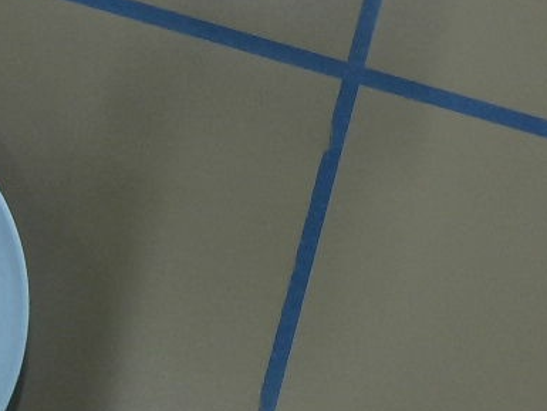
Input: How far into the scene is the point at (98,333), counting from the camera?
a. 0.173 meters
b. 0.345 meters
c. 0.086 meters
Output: b.
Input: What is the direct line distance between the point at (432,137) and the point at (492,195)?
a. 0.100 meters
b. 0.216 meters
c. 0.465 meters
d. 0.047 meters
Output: d.
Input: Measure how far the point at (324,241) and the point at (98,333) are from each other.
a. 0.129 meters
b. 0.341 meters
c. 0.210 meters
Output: a.
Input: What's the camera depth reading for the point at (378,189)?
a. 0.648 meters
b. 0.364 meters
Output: b.
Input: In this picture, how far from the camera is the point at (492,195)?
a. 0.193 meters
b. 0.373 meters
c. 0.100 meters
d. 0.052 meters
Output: b.
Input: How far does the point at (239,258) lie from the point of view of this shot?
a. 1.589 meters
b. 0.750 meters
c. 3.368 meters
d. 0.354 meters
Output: d.
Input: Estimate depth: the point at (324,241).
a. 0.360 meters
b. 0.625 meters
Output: a.
